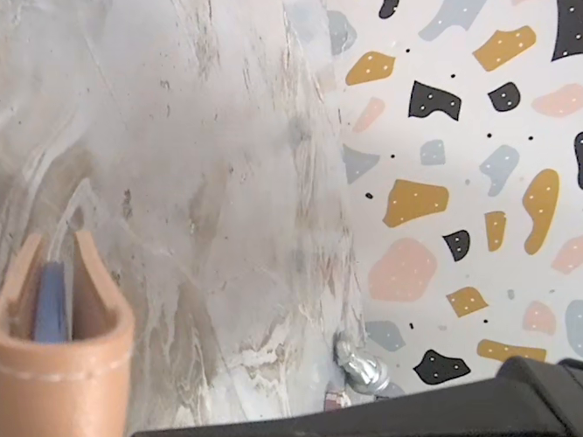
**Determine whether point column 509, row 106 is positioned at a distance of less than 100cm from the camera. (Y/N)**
Y

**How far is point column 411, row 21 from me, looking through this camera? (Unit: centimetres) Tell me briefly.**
Point column 411, row 21 appears at a camera distance of 59.8cm.

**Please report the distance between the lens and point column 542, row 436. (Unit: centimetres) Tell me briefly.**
The z-distance from the camera to point column 542, row 436 is 13.0cm.

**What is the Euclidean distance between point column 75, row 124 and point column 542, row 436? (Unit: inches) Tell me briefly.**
Point column 542, row 436 lies at a distance from point column 75, row 124 of about 5.0in.

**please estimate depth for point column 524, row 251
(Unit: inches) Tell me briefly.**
The camera sees point column 524, row 251 at a depth of 23.9in.

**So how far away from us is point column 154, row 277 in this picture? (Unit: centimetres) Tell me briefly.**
Point column 154, row 277 has a depth from the camera of 20.1cm.

